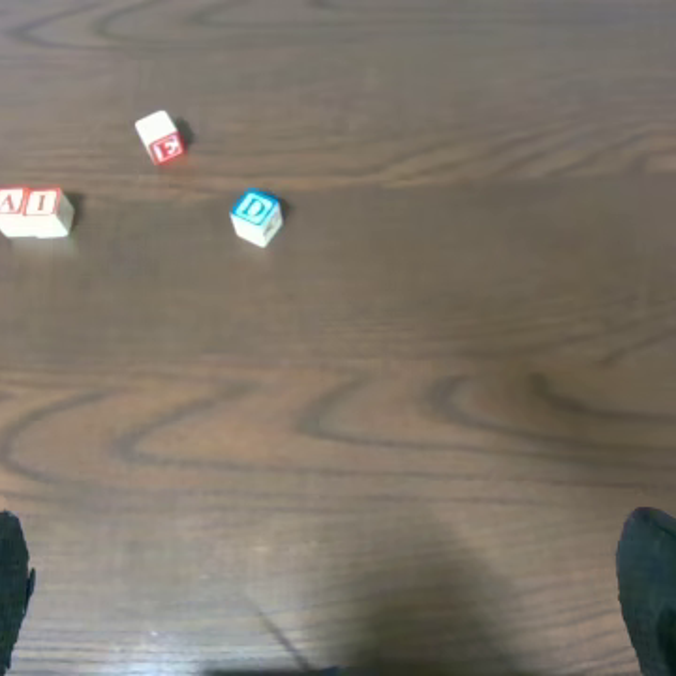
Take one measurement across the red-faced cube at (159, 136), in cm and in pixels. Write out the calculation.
Real size ≈ 4.2 cm
Edge pixels: (149, 115), (171, 158)
Apparent size = √((171 - 149)² + (158 - 115)²) = 48 px
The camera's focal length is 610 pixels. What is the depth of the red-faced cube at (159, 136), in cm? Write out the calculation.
Depth = focal length · real size / apparent size = 610 · 4.2 / 48 = 53.4 cm
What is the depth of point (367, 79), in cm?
58.7
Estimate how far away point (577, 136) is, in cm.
53.8
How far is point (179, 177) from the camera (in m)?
0.555
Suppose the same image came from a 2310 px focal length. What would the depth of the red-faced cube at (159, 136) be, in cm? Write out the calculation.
Depth = focal length · real size / apparent size = 2310 · 4.2 / 48 = 202.1 cm
